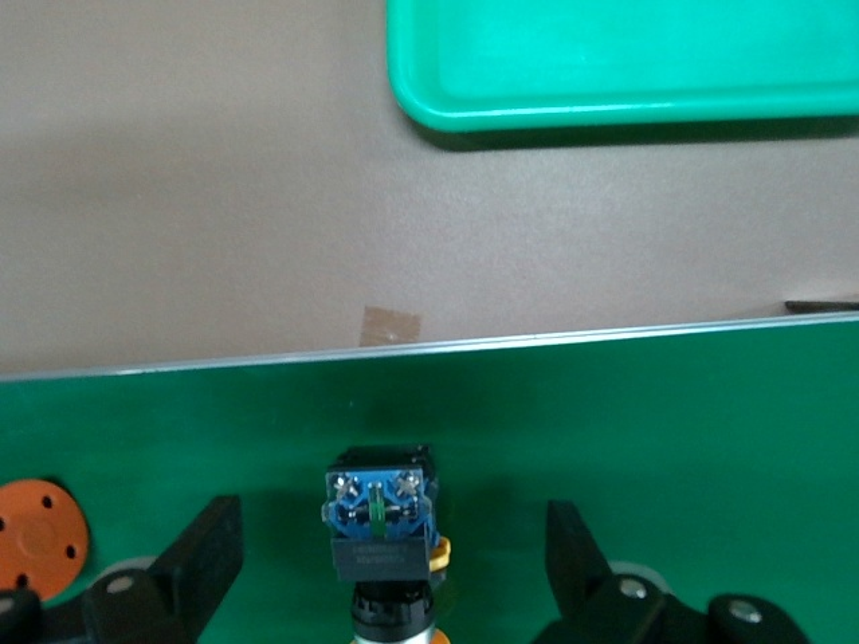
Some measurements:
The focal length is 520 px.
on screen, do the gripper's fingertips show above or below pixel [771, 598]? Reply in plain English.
In the image, the gripper's fingertips are above pixel [771, 598].

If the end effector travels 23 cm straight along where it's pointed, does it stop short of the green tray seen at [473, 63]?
no

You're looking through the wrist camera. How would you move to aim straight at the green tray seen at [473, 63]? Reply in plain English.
The offset is 3.1 cm to the right and 17.4 cm up.

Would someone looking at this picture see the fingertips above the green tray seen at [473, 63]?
No.

